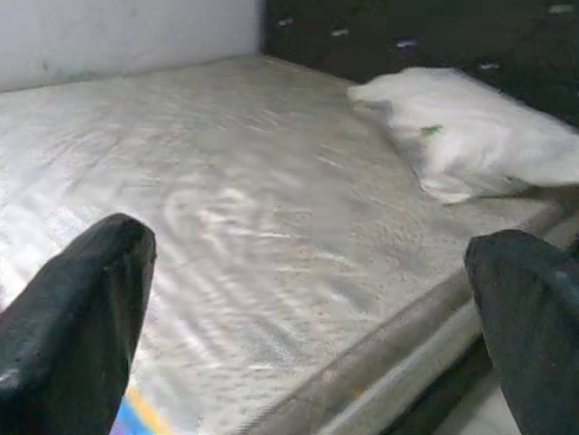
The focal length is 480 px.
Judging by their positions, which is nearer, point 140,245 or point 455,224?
point 140,245

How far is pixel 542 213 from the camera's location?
0.964m

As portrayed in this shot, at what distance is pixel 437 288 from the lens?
0.744 m

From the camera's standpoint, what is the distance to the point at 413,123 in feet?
3.597

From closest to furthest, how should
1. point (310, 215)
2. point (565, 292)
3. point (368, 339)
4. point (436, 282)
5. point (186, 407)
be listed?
point (565, 292), point (186, 407), point (368, 339), point (436, 282), point (310, 215)

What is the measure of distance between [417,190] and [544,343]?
960mm

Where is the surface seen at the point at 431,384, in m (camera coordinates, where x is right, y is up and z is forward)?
(0.235, -0.278, 0.799)

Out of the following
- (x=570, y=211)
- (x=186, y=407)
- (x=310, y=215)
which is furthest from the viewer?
(x=570, y=211)

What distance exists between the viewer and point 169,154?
1.047m

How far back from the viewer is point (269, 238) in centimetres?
81.1

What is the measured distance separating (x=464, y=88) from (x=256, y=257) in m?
0.717

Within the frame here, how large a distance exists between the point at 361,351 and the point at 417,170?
0.559 metres

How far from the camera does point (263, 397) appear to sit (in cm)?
54.2

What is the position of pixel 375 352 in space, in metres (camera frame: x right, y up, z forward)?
(0.116, -0.183, 0.649)

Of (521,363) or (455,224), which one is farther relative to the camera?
(455,224)

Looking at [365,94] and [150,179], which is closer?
[150,179]

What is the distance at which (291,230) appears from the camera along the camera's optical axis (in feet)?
2.751

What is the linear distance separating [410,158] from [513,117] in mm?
227

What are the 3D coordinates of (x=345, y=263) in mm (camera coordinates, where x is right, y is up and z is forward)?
(89, -75, 771)

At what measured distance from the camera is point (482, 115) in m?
1.025

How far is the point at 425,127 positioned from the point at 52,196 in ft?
2.527

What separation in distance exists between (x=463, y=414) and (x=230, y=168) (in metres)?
0.682

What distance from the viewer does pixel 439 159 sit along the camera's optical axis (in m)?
0.988
